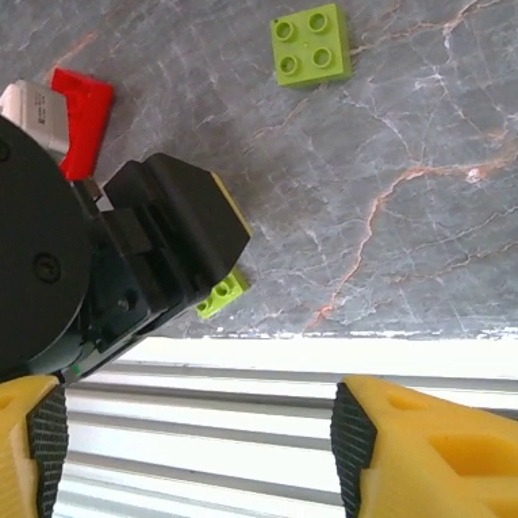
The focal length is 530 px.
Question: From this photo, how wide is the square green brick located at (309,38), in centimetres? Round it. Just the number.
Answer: 3

